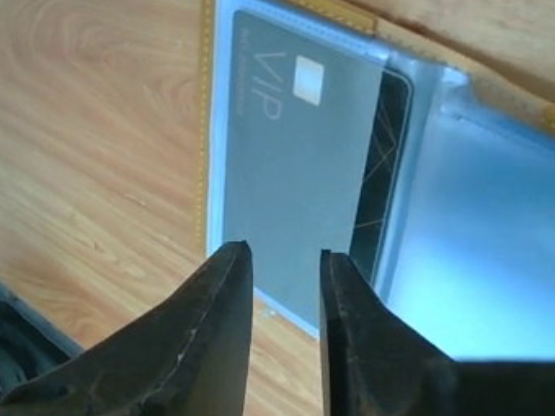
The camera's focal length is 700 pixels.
Query: Would you say pixel (332, 258) or pixel (30, 266) is farther from the camera?
Result: pixel (30, 266)
Query: Camera distance of pixel (219, 222) (inches)? Number only.
Result: 8.6
Query: distance from pixel (332, 258) to pixel (299, 235) (inches)? Number only.
Result: 2.2
Query: Which is the far one, pixel (82, 297) or pixel (374, 48)?
Result: pixel (82, 297)
